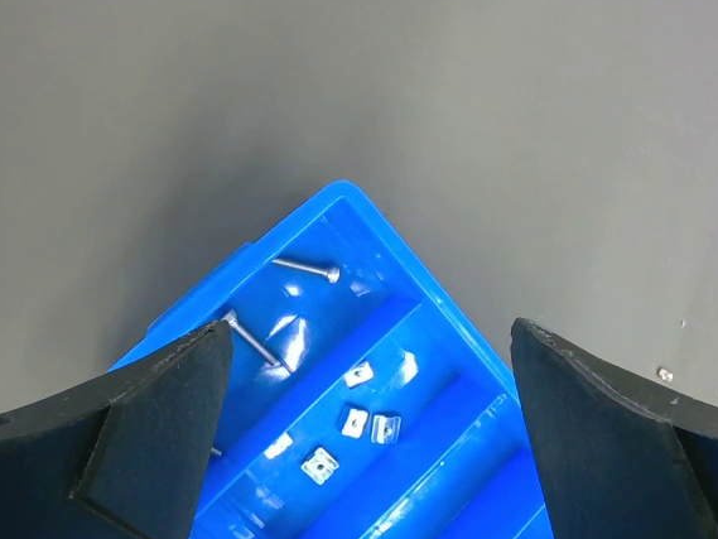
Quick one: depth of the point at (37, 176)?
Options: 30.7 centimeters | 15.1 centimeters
30.7 centimeters
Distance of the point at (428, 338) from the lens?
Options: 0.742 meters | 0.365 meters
0.365 meters
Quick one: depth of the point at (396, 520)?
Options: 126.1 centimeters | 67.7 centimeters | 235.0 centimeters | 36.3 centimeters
36.3 centimeters
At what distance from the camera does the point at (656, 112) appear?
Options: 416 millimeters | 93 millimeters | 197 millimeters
416 millimeters
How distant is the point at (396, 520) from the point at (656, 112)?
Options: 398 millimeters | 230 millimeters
398 millimeters
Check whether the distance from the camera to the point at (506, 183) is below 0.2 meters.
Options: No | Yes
No
